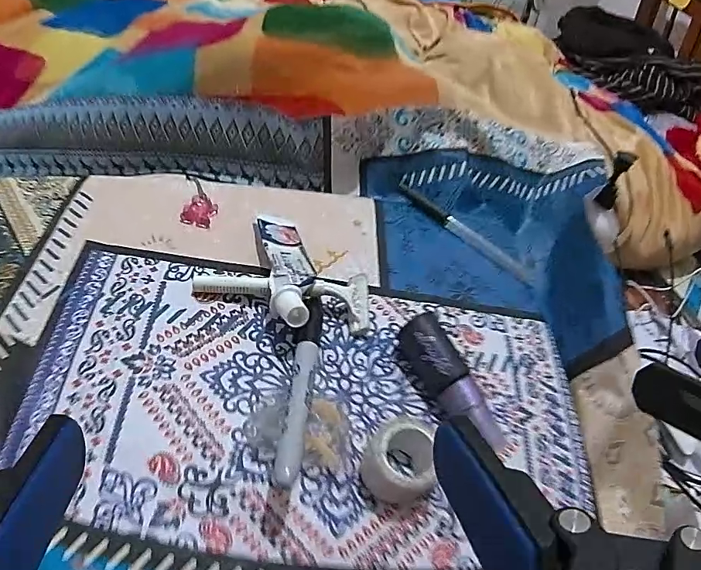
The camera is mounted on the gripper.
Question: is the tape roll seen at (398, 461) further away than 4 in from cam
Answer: yes

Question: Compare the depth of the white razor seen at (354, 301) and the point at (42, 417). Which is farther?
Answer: the white razor seen at (354, 301)

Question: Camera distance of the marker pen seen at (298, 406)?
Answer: 7.8 in

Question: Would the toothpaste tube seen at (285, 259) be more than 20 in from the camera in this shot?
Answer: no

